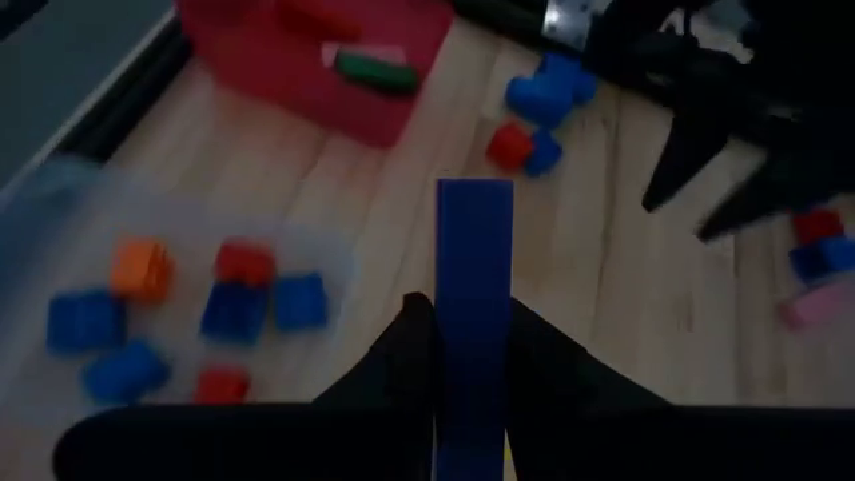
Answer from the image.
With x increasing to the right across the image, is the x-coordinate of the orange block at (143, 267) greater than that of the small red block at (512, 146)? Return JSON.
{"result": "no"}
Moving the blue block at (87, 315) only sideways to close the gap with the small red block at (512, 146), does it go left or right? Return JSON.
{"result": "right"}
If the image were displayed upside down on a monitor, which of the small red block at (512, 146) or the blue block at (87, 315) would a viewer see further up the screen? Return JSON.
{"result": "the blue block"}
